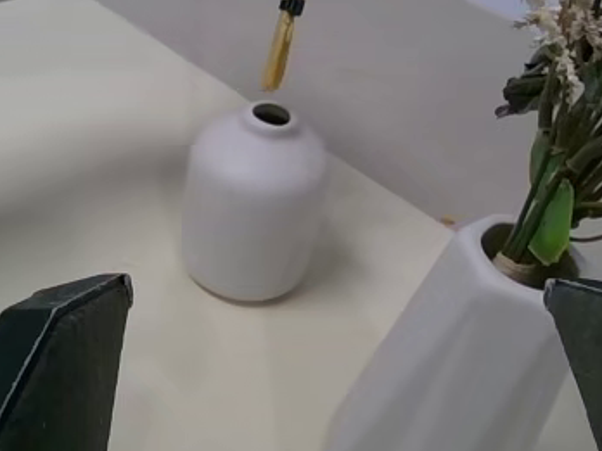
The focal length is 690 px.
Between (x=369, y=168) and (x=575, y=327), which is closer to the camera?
(x=575, y=327)

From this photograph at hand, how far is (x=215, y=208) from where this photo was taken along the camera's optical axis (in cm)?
32.7

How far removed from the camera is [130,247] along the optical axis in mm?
382

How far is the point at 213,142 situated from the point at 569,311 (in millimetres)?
246

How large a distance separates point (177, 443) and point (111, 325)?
21.8cm

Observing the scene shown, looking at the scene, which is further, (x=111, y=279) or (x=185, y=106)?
(x=185, y=106)

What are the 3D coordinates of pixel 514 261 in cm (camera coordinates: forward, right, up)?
(20.9, 6.5, -1.1)

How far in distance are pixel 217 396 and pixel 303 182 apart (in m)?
0.109

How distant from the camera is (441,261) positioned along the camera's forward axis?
8.50 inches

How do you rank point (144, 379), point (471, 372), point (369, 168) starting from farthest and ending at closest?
1. point (369, 168)
2. point (144, 379)
3. point (471, 372)

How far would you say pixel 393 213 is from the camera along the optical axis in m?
0.459

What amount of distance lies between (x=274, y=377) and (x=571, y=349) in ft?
0.817

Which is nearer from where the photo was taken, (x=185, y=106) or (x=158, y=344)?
(x=158, y=344)

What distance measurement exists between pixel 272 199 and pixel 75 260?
0.400ft

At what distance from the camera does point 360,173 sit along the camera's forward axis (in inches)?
19.07

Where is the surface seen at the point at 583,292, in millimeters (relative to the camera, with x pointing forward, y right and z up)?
(95, 39, -9)

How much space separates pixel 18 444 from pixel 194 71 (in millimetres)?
509

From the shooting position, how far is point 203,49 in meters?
0.580

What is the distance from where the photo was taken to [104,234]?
0.386 m

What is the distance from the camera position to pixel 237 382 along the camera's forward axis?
328 millimetres

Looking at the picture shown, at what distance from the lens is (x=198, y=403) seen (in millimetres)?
314

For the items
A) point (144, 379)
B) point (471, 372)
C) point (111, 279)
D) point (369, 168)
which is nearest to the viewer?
point (111, 279)

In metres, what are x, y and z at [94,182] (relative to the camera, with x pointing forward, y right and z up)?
(0.417, -0.127, 0.027)
